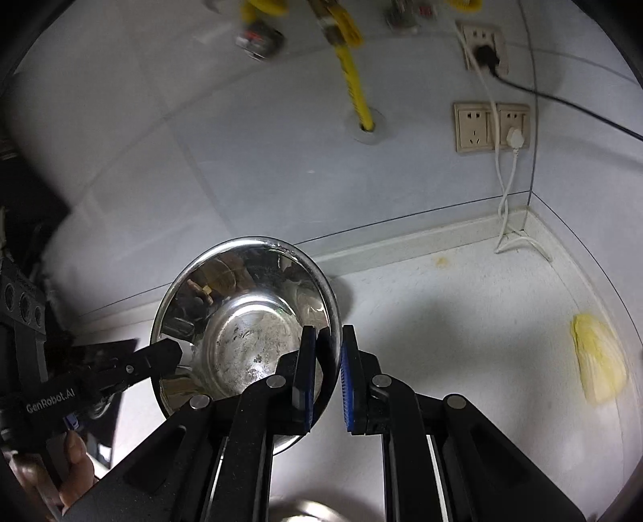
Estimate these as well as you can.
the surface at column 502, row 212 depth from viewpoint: 38.8 centimetres.
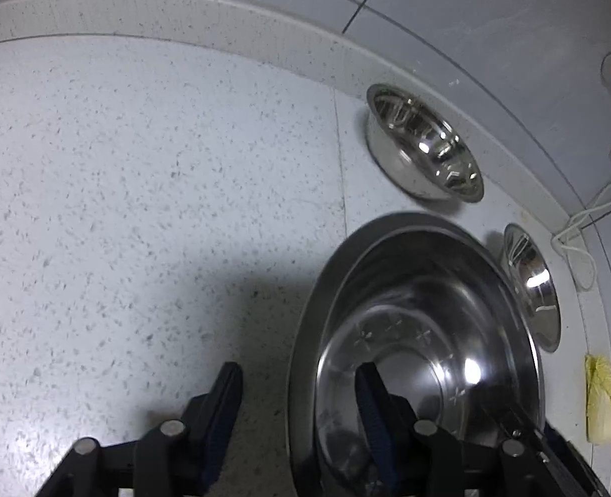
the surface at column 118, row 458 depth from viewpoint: 5.8 centimetres.
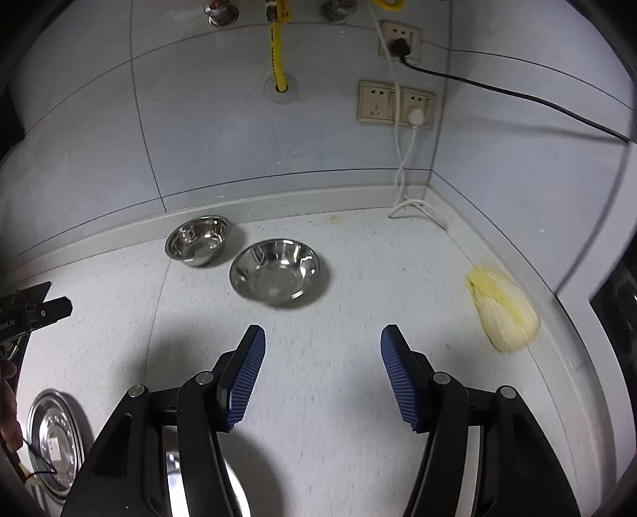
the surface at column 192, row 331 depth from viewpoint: 29.2 centimetres.
